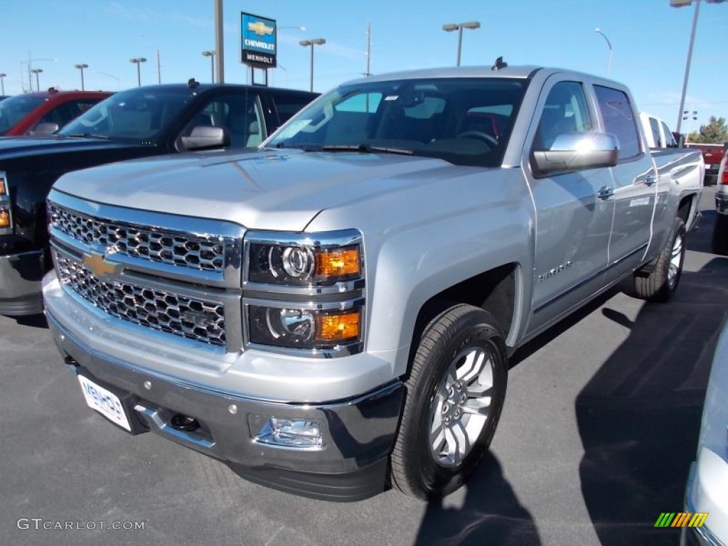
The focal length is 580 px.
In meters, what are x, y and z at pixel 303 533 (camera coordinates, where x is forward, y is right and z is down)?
(2.36, -0.25, 1.07)

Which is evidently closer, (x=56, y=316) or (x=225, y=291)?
(x=225, y=291)

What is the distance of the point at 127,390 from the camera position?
2215 millimetres

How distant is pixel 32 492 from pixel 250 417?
1.39 metres

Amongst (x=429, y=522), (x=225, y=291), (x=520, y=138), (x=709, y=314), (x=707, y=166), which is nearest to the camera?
(x=225, y=291)

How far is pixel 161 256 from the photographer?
207 cm

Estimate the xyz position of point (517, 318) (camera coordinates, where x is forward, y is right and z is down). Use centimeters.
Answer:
(287, 77, 23)

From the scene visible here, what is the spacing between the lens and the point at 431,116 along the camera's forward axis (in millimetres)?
3363

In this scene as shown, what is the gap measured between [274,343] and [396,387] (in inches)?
18.2

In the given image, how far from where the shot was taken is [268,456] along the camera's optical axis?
6.46 feet

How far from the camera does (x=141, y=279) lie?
2.15 metres

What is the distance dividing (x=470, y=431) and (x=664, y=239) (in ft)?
11.3

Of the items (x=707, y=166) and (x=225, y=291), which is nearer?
(x=225, y=291)

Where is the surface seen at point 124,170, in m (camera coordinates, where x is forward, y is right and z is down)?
(2.59, -1.08, -0.46)

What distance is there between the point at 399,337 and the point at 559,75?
2258 millimetres

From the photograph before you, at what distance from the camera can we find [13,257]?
3.57 m

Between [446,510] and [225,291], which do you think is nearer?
[225,291]

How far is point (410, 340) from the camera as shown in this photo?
6.82 feet

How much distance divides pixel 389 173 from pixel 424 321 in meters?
0.65

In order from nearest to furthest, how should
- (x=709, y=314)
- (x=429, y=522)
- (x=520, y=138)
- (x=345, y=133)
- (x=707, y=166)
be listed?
(x=429, y=522) < (x=520, y=138) < (x=345, y=133) < (x=709, y=314) < (x=707, y=166)

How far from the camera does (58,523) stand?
2406mm

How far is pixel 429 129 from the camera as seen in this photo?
10.8 ft

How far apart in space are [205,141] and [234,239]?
2.77 meters
